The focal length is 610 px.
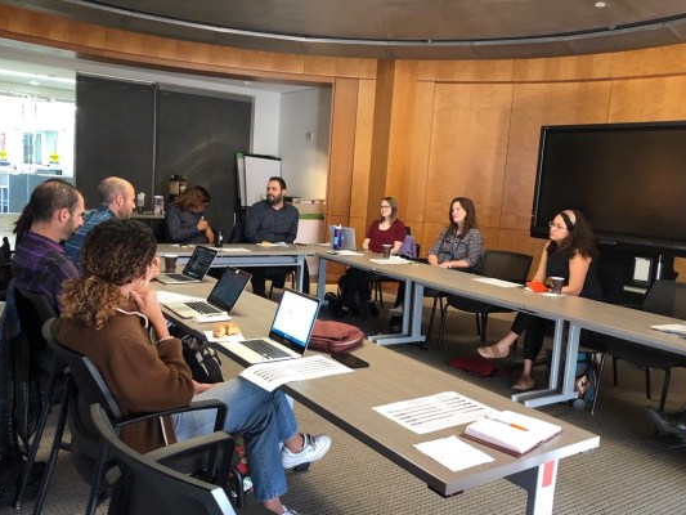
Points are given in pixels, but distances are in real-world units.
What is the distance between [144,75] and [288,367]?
23.8 ft

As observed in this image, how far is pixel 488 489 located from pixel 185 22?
556cm

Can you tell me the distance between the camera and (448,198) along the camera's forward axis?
7645mm

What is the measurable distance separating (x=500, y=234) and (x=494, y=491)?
4927 millimetres

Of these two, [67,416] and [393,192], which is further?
[393,192]

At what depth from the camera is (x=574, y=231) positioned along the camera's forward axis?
14.1ft

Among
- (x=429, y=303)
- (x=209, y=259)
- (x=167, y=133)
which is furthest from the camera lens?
(x=167, y=133)

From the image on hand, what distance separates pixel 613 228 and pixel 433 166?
2560mm

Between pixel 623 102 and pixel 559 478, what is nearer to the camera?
pixel 559 478

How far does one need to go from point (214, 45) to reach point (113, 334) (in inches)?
248

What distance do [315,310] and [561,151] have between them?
4.62 metres

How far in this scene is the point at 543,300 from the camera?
387 centimetres

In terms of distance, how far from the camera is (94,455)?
6.11ft

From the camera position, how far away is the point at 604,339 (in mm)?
3943

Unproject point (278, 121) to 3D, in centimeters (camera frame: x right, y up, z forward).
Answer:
(-101, 212, 952)

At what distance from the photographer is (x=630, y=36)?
5716mm

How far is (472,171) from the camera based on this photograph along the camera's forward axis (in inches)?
296

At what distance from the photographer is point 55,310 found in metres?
2.59

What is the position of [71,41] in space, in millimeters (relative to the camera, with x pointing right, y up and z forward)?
(-2919, 2318, 6538)

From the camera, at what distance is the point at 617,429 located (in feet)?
11.9

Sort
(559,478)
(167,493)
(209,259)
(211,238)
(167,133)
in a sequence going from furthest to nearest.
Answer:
(167,133), (211,238), (209,259), (559,478), (167,493)

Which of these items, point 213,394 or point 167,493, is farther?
point 213,394

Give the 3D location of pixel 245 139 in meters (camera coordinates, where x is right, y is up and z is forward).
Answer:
(-1.49, 1.80, 9.30)
